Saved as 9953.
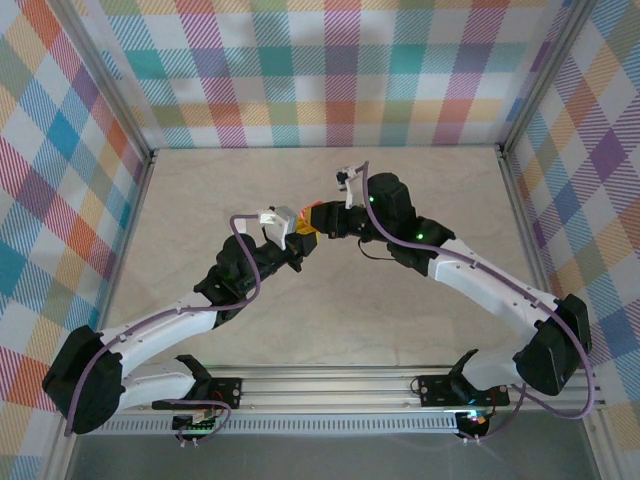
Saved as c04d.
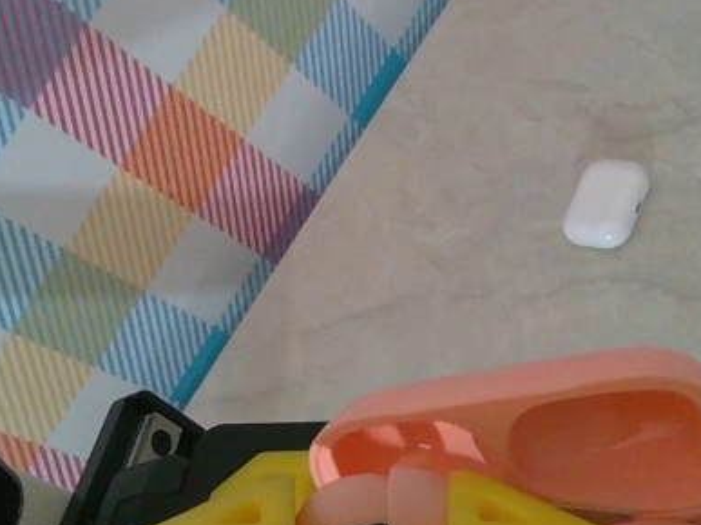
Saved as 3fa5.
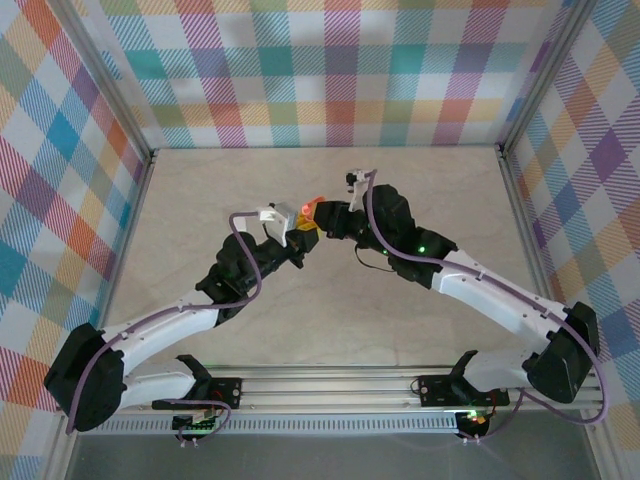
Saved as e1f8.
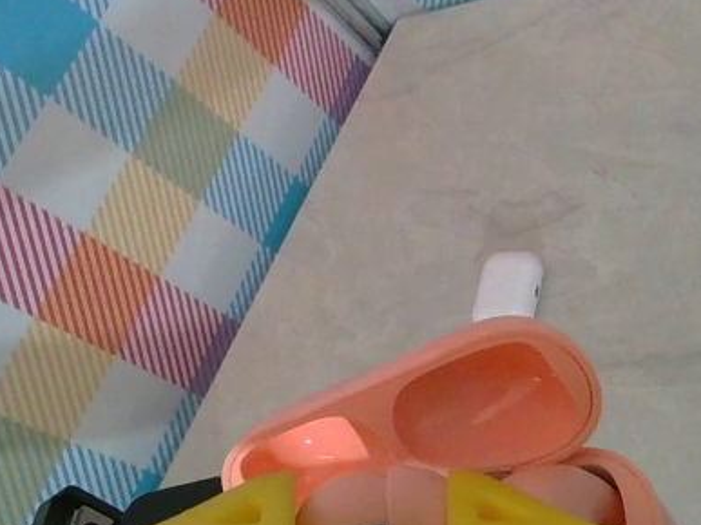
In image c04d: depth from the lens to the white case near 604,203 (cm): 44
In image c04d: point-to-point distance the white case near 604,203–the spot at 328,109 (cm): 37
